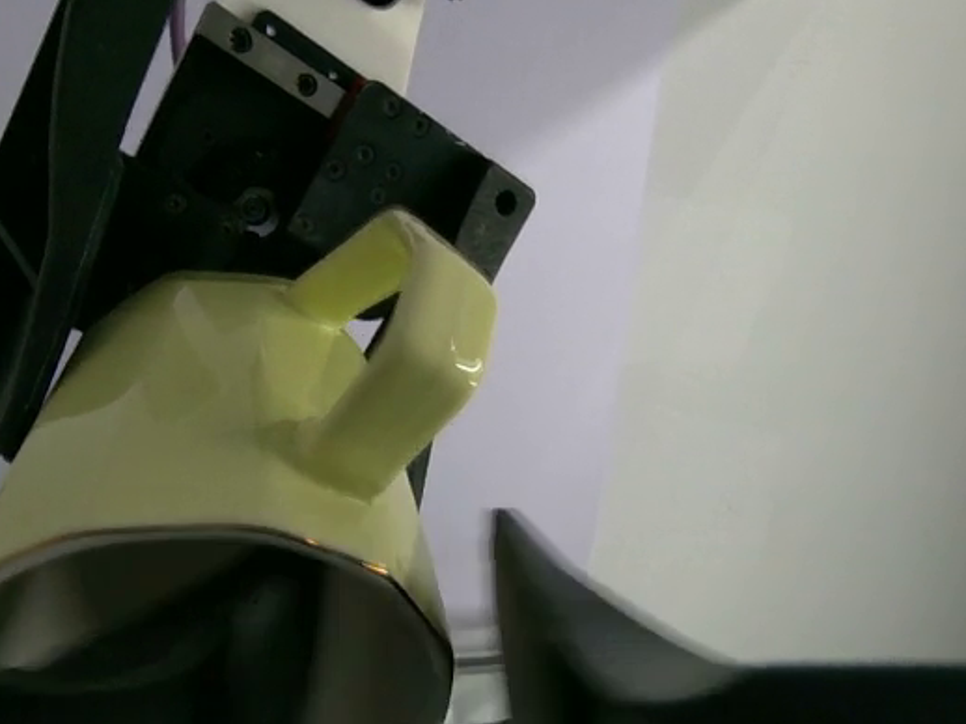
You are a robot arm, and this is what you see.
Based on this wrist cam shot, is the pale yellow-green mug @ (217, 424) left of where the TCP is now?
Yep

